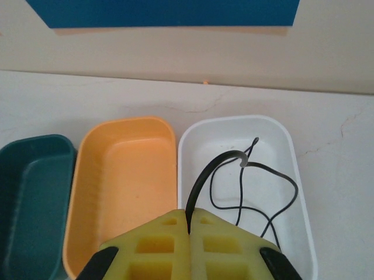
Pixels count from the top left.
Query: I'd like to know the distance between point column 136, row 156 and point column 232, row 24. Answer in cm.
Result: 27.1 centimetres
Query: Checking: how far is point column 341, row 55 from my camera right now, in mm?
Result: Maybe 348 millimetres.
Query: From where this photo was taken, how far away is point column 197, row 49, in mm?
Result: Its depth is about 398 millimetres.
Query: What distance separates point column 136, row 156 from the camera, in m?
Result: Approximately 0.422 metres.
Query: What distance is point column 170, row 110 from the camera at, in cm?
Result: Its depth is about 45.3 centimetres.
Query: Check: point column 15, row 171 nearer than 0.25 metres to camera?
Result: no
